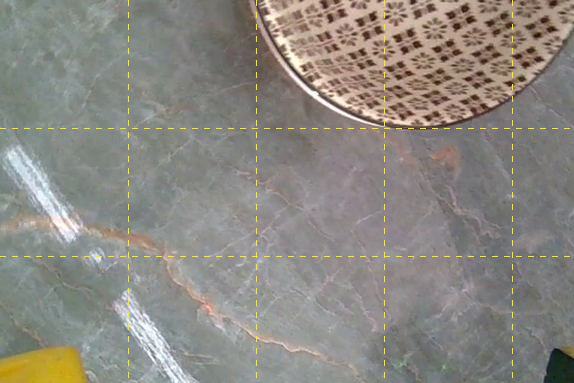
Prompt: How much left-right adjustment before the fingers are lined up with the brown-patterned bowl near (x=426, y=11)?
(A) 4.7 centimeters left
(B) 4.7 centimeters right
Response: B

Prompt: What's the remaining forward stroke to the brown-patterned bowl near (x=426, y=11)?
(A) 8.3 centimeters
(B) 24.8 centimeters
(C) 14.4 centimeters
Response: C

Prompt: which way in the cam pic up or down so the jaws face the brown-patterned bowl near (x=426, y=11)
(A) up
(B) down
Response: A

